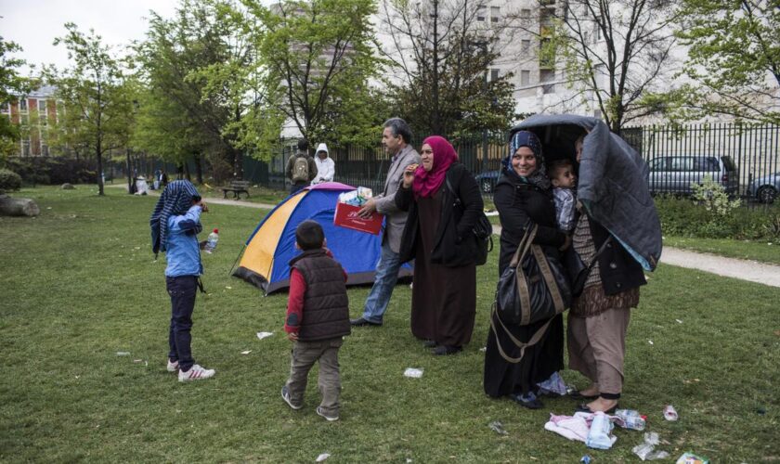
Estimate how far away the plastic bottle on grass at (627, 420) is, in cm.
381.8
